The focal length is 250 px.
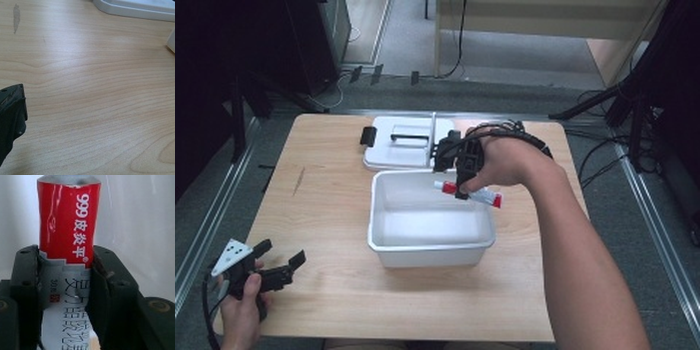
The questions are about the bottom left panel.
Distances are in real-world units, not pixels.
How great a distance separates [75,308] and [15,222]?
0.176 m

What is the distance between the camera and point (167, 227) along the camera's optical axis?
281mm

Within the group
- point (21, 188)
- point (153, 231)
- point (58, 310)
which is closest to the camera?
point (58, 310)

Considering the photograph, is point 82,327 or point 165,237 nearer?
point 82,327

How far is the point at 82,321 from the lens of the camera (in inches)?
3.85

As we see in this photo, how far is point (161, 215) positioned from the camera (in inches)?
10.83

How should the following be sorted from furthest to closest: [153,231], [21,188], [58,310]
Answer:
[153,231] → [21,188] → [58,310]

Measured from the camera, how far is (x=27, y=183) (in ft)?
0.780

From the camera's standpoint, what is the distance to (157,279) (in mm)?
300

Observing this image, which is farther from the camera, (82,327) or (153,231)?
(153,231)

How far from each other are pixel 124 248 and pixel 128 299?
0.203 meters

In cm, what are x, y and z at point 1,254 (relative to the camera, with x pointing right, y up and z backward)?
(-9.1, 0.8, -25.5)

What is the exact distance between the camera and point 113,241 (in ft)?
0.902

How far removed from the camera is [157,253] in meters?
0.290

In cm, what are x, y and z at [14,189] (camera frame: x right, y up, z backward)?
(-7.2, 7.2, -23.7)

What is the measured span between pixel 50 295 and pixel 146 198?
202mm

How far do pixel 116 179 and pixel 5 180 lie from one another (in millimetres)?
110

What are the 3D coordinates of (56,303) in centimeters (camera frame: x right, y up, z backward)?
(-1.2, -1.5, -9.4)

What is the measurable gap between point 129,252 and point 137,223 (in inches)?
1.26

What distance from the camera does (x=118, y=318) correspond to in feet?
0.268

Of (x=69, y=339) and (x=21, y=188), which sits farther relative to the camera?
(x=21, y=188)

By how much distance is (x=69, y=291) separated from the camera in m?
0.094

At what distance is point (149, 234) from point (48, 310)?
20.7 centimetres
